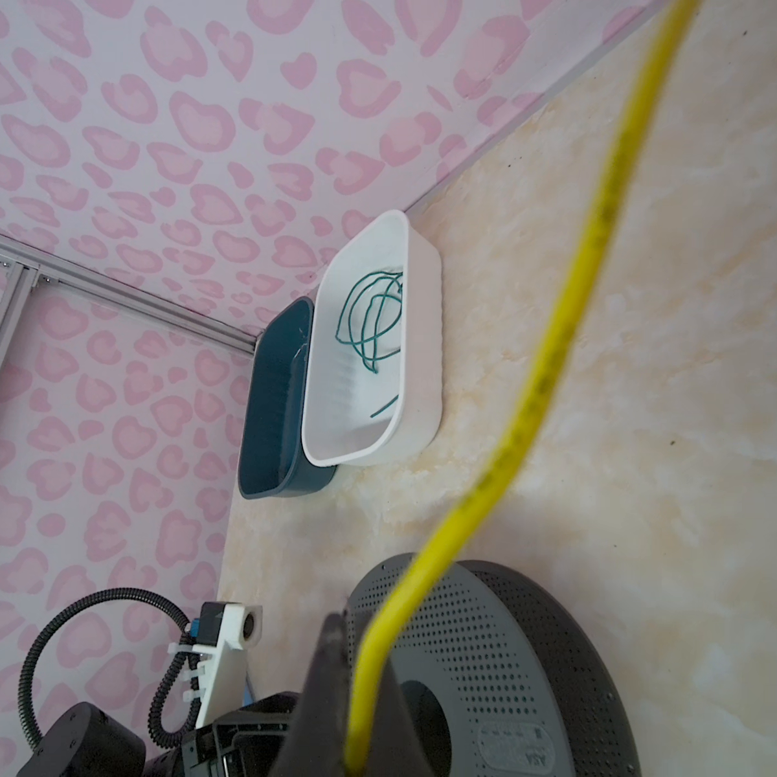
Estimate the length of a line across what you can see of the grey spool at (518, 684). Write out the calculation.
True size ≈ 9.6 cm
Endpoints: (445, 722), (592, 647)
Size in pixels = √((592 - 445)² + (722 - 647)²) = 165 px
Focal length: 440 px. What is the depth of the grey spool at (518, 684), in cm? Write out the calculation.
Distance = focal length · true size / size in pixels = 440 · 9.6 / 165 = 25.6 cm
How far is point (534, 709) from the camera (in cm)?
21.4
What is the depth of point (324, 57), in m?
0.424
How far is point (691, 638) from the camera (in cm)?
22.5
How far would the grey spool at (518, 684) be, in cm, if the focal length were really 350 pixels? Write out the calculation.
Distance = focal length · true size / size in pixels = 350 · 9.6 / 165 = 20.4 cm
